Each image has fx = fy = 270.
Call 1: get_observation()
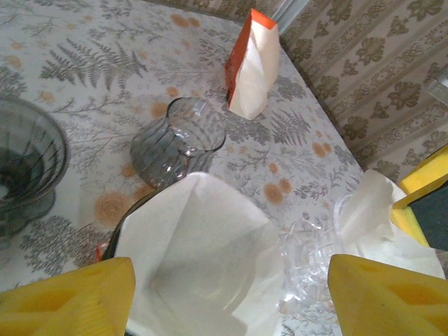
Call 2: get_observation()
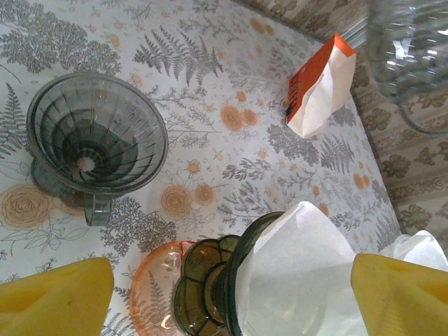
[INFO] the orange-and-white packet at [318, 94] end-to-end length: 174 mm
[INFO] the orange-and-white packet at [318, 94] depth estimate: 473 mm
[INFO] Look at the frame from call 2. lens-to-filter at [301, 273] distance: 201 mm
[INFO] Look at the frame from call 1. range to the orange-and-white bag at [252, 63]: 461 mm
